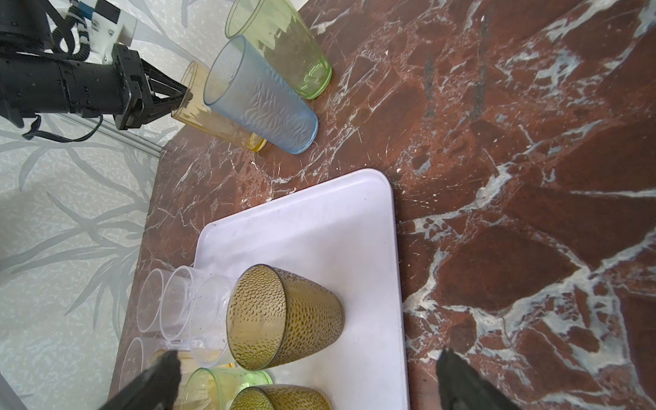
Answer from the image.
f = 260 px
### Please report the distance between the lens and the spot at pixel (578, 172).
Around 200 millimeters.

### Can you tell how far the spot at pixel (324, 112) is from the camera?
Around 383 millimeters.

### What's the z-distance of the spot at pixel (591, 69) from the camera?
Around 216 millimeters.

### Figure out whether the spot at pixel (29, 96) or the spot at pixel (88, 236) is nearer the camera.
The spot at pixel (29, 96).

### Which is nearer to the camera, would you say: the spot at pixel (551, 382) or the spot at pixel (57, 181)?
The spot at pixel (551, 382).

